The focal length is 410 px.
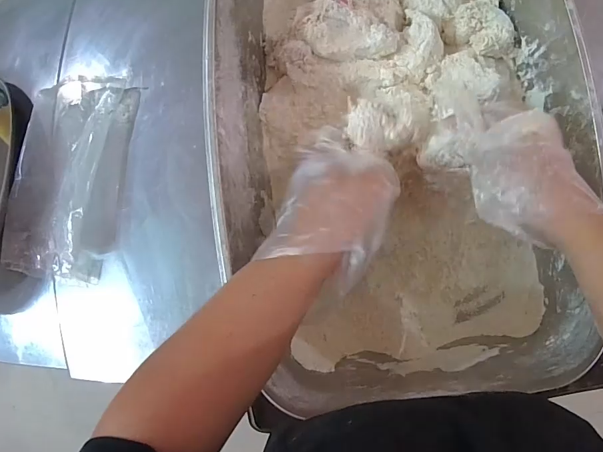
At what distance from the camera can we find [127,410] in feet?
0.744

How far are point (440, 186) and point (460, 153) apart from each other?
0.040m

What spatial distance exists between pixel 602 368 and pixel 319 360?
0.278 metres

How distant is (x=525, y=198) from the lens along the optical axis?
0.243 metres

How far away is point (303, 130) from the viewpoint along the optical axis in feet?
1.351

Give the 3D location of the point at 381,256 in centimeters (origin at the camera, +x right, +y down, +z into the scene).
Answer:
(8.4, 3.2, 42.5)

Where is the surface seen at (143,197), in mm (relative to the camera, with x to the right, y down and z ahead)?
(-202, -40, 497)

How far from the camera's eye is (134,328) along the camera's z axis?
49.5 centimetres

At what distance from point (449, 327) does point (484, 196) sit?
205mm

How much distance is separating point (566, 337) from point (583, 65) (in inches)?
9.94

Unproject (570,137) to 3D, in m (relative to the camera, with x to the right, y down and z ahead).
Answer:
(0.231, -0.087, 0.303)

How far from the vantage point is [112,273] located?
1.664 feet

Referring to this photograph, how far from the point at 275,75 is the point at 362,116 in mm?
174

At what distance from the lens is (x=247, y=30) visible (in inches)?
15.58

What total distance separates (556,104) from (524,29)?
0.342 ft

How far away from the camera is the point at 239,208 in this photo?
34.7 cm

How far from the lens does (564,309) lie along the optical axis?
341 millimetres

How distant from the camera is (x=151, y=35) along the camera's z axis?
1.677 ft
